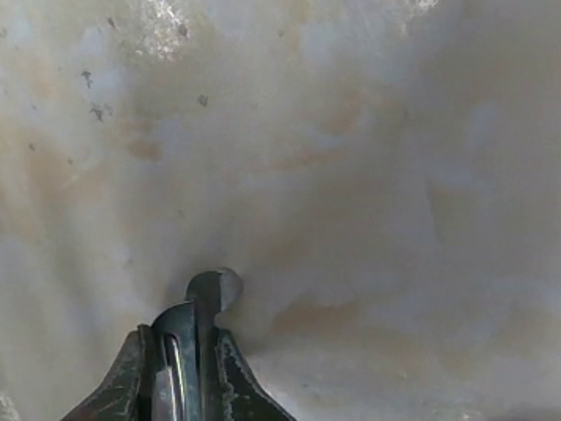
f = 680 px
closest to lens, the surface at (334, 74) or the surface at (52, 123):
the surface at (334, 74)
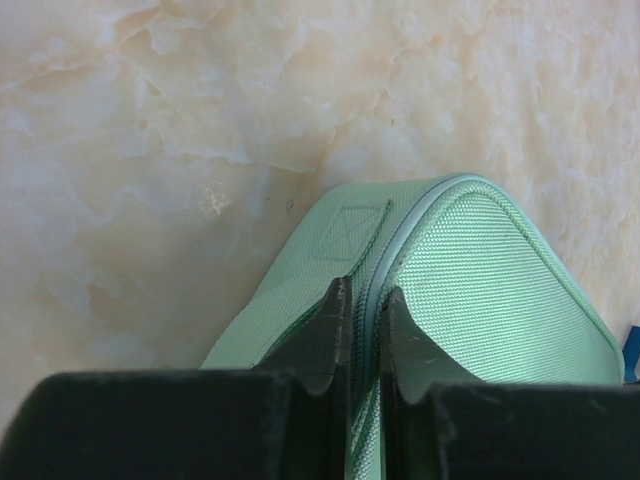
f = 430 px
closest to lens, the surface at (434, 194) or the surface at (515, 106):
the surface at (434, 194)
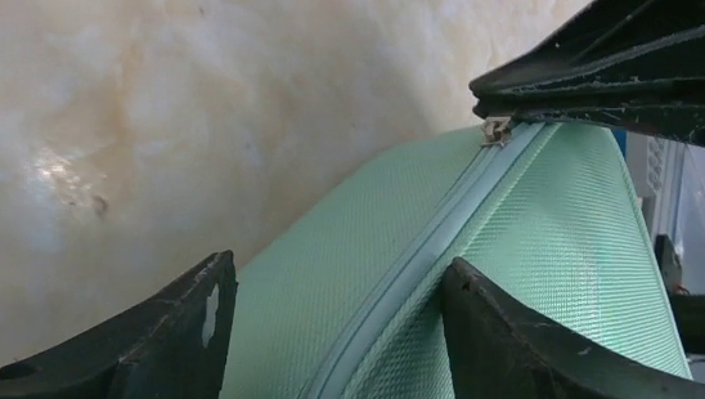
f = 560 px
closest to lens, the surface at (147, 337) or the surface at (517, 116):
the surface at (147, 337)
